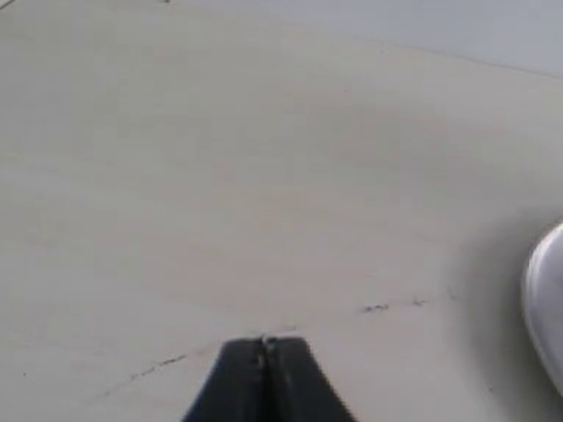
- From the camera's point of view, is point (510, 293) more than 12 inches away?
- Yes
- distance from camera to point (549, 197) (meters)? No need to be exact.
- It's about 0.49 meters away.
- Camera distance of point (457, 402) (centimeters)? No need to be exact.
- 34 centimeters, roughly.
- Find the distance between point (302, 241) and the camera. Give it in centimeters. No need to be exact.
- It's roughly 42 centimeters from the lens.
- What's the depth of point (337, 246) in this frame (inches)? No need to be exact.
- About 17 inches.
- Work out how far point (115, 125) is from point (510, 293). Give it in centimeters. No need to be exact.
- roughly 28 centimeters
